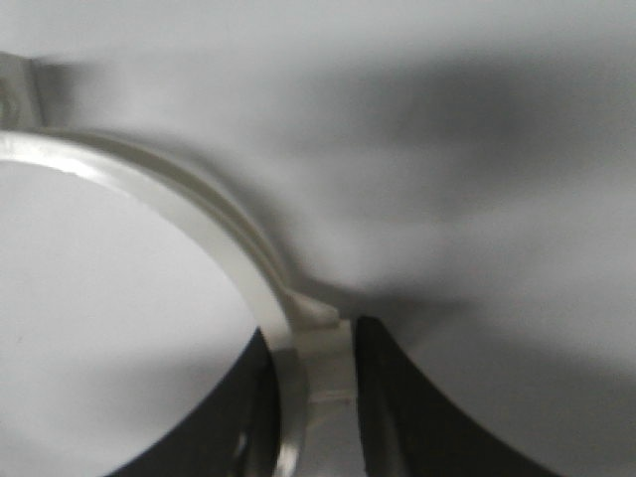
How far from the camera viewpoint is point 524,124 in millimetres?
110

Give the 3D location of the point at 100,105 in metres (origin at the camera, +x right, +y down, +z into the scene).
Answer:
(-0.050, -0.028, 0.115)

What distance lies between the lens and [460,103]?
0.361ft

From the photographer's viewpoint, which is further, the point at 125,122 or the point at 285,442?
the point at 125,122

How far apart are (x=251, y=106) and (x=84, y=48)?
0.041 meters

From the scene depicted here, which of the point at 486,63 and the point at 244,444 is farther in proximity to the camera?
the point at 486,63

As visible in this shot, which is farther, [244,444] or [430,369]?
[430,369]

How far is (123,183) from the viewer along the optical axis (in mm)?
91

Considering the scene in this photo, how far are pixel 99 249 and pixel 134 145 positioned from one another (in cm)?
3.3

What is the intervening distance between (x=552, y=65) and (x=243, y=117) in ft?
0.227

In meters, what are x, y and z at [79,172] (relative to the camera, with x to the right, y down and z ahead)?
(-0.044, -0.010, 0.092)

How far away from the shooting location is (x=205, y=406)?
0.260ft

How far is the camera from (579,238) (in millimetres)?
113

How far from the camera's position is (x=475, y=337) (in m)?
0.118

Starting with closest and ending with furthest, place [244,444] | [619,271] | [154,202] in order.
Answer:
[244,444] → [154,202] → [619,271]

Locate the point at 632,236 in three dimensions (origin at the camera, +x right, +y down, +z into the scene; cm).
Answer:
(7.2, 0.2, 11.2)

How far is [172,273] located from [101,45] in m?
0.056

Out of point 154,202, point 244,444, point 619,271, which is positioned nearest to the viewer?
point 244,444

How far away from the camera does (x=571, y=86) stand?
10.8cm

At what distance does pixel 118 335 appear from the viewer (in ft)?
0.412

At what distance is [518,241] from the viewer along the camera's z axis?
0.114 meters

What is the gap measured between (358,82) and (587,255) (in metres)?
0.066

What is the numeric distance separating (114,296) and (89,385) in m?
0.025
